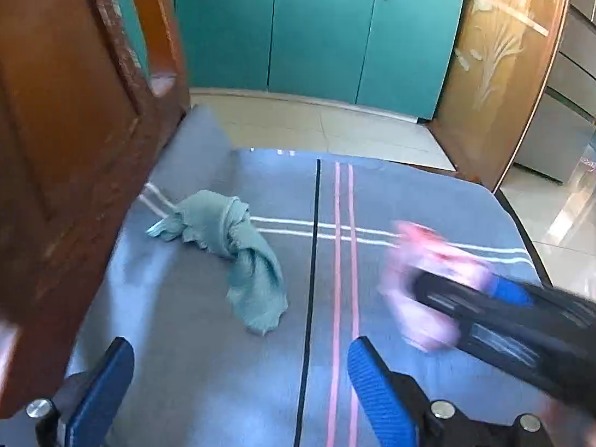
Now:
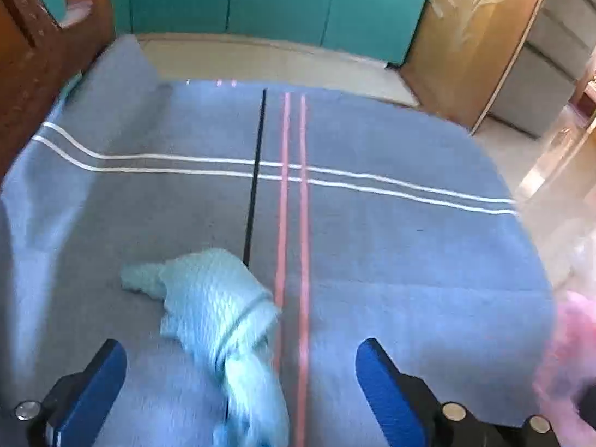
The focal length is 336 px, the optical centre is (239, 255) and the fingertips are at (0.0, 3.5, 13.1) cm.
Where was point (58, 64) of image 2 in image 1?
[156, 131]
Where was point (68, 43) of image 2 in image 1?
[161, 111]
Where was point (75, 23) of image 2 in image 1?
[165, 93]
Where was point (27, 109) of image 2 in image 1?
[135, 170]
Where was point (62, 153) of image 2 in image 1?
[154, 207]
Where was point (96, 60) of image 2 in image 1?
[179, 126]
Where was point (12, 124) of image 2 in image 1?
[125, 181]
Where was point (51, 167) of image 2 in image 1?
[144, 218]
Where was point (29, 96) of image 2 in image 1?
[137, 158]
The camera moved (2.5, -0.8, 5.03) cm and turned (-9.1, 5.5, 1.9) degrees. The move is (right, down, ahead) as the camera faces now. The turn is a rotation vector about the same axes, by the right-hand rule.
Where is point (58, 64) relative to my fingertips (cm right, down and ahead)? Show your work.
Same point in image 1: (156, 131)
Lens distortion: too large to triangulate
Estimated depth ~ 18.1 cm
Right of the camera ~ -12.7 cm
Down from the camera ~ -13.3 cm
Offset = (right, down, depth) - fingertips = (-12.7, -13.3, 18.1) - (0.0, 3.5, 13.1) = (-12.7, -16.8, 5.0) cm
Would the fingertips close on that exact spot? no
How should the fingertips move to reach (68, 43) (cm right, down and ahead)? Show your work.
Same point in image 1: (161, 111)
Lens distortion: too large to triangulate
Estimated depth ~ 18.8 cm
Right of the camera ~ -12.7 cm
Down from the camera ~ -15.7 cm
Offset = (right, down, depth) - fingertips = (-12.7, -15.7, 18.8) - (0.0, 3.5, 13.1) = (-12.7, -19.2, 5.7) cm
Would the fingertips close on that exact spot? no
